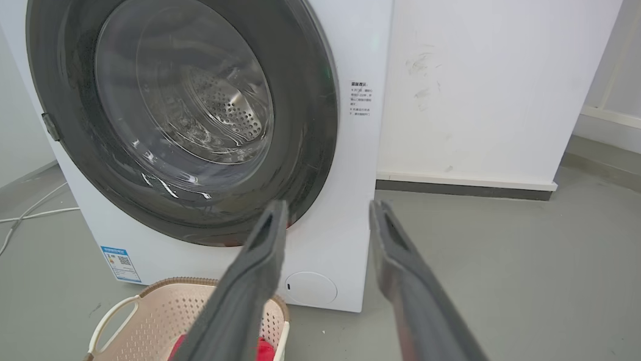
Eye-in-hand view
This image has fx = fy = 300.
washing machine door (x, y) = 307,110
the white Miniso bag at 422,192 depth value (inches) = White Miniso bag not visible
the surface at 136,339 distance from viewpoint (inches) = 21
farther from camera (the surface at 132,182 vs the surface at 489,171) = surface at 489,171
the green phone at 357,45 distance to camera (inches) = No green phone in this image
